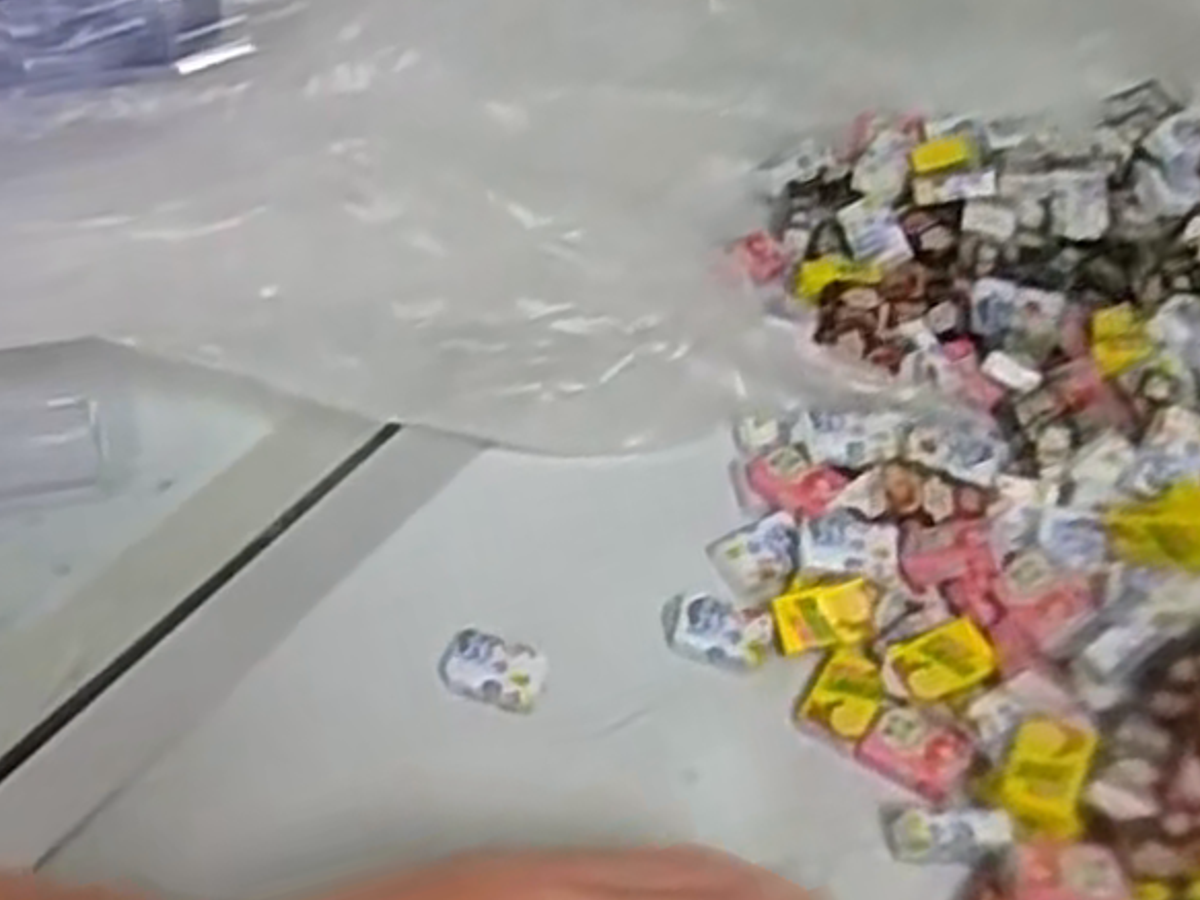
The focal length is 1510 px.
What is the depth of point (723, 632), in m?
0.41
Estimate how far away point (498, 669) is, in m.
0.40
